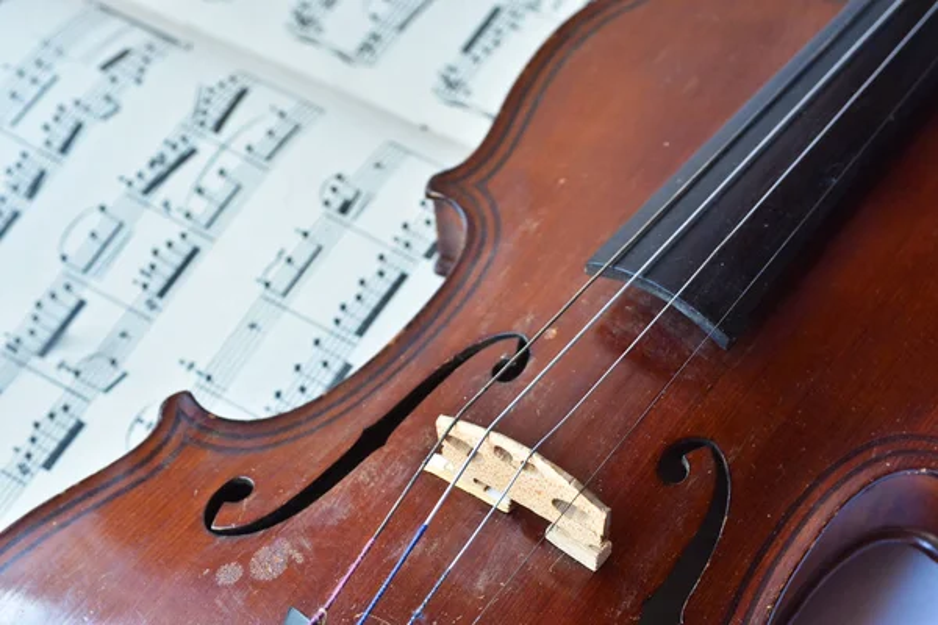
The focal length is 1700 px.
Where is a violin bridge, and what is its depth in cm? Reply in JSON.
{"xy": [527, 491], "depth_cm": 32.1}
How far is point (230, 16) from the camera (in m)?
0.47
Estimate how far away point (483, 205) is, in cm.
37.7
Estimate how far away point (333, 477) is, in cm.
33.5
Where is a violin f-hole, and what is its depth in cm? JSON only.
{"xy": [363, 442], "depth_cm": 33.9}
